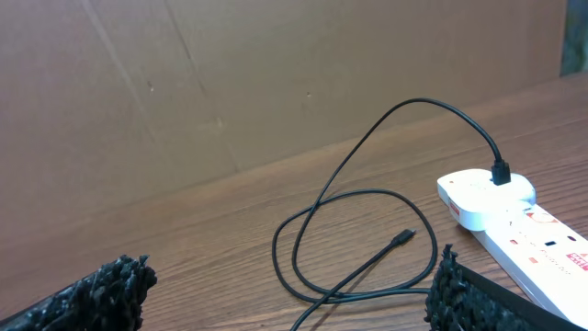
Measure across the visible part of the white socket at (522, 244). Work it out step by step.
Physical size ~ 6.8 cm
Endpoints: (500, 265), (553, 216)
Size in the image = sqrt((553 - 500)**2 + (265 - 216)**2) = 72 px
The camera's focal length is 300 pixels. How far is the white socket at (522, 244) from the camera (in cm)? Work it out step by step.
Distance = focal length * physical size / size in the image = 300 * 6.8 / 72 = 28.3 cm
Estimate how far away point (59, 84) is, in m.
0.586
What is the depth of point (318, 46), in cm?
55.2
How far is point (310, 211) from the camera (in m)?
0.444
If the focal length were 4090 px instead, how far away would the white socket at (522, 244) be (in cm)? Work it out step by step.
Distance = focal length * physical size / size in the image = 4090 * 6.8 / 72 = 386.3 cm
